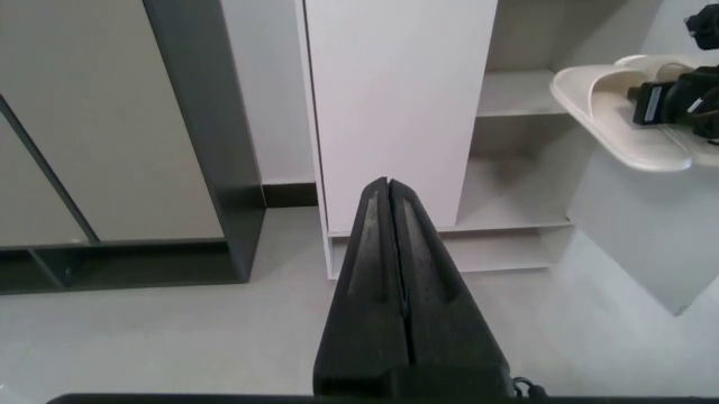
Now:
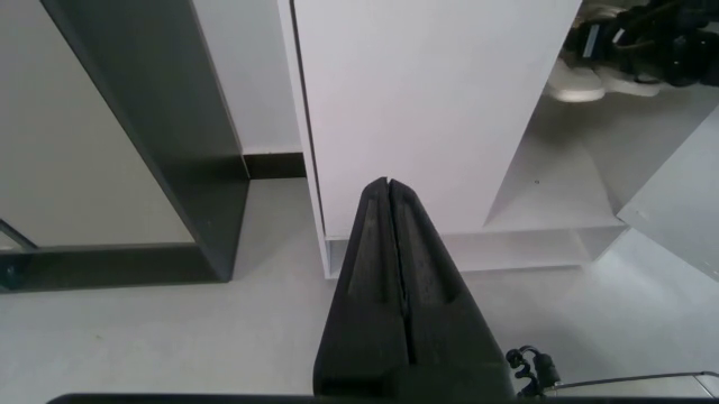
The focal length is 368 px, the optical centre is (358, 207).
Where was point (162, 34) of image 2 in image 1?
[215, 80]
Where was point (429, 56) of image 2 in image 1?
[397, 80]
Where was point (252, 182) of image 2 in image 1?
[267, 210]
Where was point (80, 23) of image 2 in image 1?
[174, 61]
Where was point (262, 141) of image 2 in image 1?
[278, 174]
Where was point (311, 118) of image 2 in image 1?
[318, 126]
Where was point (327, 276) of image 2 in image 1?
[329, 276]
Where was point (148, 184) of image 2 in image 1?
[196, 182]
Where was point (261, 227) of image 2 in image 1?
[274, 243]
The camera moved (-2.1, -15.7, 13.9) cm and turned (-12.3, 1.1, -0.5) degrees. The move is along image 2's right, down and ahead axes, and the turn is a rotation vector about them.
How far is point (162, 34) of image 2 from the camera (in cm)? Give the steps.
Match in image 1: (215, 80)
Lens distortion: small
Without the rotation = (215, 80) rotated by (12.3, -1.1, 0.5) degrees = (192, -20)
Shift in y = -20 - 34 = -54 px
Pixels from centre = -20 - 207 = -227 px
Depth = (focal length * move down - pixels from centre * move ahead) / shift = (368 * (-15.7) - (-227) * 13.9) / (-54) = (-5777.6 - (-3155.3)) / (-54) = -2622.3 / (-54) = 48.6 cm
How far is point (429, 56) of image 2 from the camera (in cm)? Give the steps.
Match in image 1: (397, 80)
Lens distortion: small
Without the rotation = (397, 80) rotated by (12.3, -1.1, 0.5) degrees = (395, -16)
Shift in y = -16 - 56 = -72 px
Pixels from centre = -16 - 207 = -223 px
Depth = (focal length * move down - pixels from centre * move ahead) / shift = (368 * (-15.7) - (-223) * 13.9) / (-72) = (-5777.6 - (-3099.7)) / (-72) = -2677.9 / (-72) = 37.2 cm
